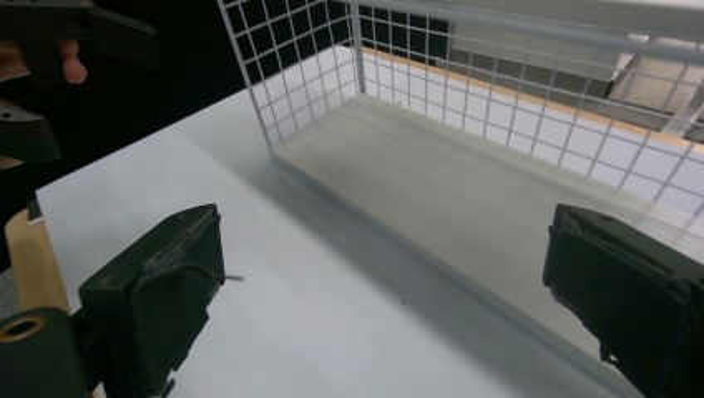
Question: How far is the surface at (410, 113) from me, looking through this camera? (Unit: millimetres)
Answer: 422 mm.

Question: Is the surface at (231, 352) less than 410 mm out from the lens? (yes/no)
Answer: Yes.

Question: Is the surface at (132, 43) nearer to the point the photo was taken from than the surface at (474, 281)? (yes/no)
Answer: Yes.

